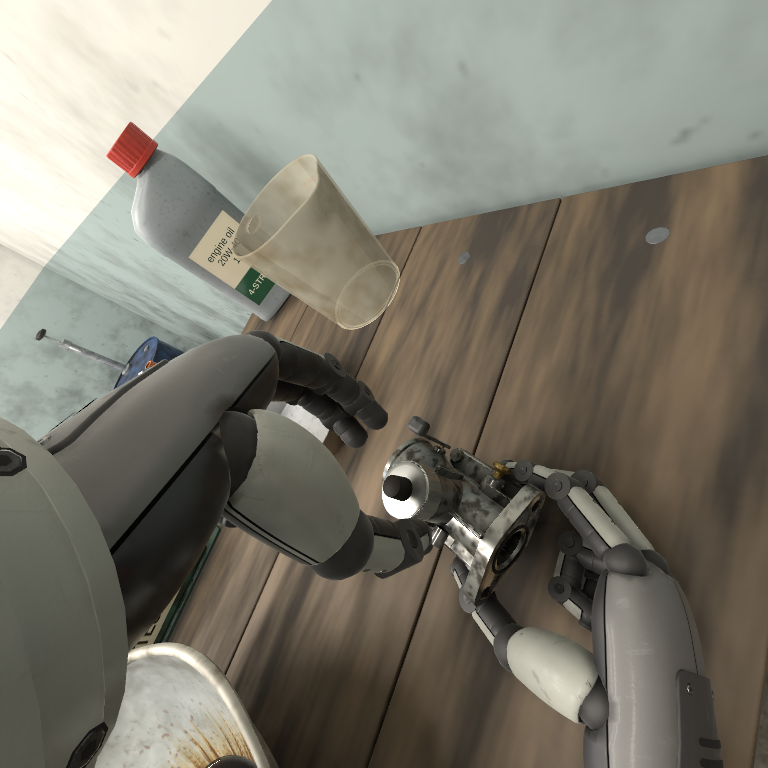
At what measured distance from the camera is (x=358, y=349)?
1.333 feet

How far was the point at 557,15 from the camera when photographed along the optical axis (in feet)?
0.732

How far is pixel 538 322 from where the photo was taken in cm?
28.5

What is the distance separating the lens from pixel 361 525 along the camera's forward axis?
92 millimetres

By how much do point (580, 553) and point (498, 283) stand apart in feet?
0.752

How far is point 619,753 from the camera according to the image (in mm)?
114

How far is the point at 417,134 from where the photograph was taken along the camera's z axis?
0.337 m

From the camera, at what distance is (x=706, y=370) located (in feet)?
0.682

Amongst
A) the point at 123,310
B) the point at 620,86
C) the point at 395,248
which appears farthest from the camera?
the point at 123,310

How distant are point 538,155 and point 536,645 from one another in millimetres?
354

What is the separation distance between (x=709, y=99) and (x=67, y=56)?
0.643 meters

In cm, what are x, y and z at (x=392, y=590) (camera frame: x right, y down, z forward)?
(0.6, 15.3, 26.4)

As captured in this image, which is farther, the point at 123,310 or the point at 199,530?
the point at 123,310

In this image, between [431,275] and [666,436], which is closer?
[666,436]

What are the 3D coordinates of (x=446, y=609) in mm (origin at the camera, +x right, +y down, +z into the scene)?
(41, 149, 237)

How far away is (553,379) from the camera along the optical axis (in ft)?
0.849

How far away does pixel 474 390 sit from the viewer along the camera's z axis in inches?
11.58

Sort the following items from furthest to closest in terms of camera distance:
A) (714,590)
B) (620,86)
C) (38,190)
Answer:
(38,190), (620,86), (714,590)

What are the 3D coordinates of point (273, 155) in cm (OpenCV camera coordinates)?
(-13.6, -28.0, 43.9)

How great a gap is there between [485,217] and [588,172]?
0.315 feet

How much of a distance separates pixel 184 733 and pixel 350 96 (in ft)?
1.817

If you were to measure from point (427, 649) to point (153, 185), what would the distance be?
1.745 feet

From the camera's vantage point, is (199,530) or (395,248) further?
(395,248)
